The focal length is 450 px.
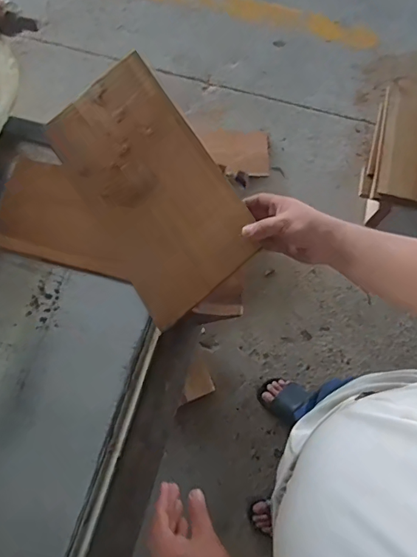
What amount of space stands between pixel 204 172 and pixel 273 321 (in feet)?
2.96

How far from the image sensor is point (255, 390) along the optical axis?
142.7 centimetres

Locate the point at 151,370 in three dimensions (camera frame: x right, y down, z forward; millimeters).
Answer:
(-84, 138, 694)

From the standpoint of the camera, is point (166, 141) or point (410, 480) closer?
point (410, 480)

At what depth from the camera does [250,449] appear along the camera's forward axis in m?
1.39

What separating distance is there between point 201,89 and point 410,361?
1.27 meters

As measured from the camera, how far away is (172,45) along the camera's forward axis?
195.4 cm

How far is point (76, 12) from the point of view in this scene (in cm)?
198.7

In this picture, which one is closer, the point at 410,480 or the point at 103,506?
the point at 410,480

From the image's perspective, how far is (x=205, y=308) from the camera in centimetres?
67.9

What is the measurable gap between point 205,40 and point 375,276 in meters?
1.75

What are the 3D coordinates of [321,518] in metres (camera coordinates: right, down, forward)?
(0.088, 0.186, 0.353)

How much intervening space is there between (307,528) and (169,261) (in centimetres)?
39.8

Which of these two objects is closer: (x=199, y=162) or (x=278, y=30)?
(x=199, y=162)

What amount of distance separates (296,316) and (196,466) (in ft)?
1.81

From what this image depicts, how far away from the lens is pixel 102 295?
2.309ft

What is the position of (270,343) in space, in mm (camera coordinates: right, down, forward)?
(201, 208, 1464)

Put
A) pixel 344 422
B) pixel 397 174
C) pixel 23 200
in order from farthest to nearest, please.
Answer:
pixel 397 174 → pixel 23 200 → pixel 344 422

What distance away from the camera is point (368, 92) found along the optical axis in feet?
5.58

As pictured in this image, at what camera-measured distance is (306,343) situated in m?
1.46

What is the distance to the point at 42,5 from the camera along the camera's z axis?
80.50 inches

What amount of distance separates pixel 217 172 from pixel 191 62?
153.3 centimetres

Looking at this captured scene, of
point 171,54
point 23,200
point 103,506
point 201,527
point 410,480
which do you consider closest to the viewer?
point 410,480
